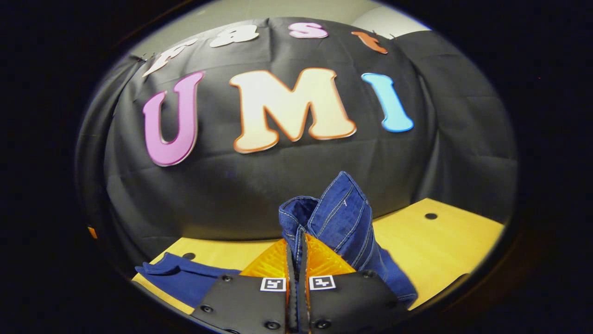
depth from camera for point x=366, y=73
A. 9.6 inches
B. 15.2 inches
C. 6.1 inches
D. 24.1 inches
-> B.
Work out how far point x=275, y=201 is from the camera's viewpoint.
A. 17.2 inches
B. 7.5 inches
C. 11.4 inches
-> A.
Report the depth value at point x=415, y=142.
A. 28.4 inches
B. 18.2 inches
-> B.
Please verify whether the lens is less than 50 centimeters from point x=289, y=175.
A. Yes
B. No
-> A.
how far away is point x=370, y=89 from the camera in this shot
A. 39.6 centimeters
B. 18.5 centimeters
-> A.
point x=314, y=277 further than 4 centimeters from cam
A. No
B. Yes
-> B.
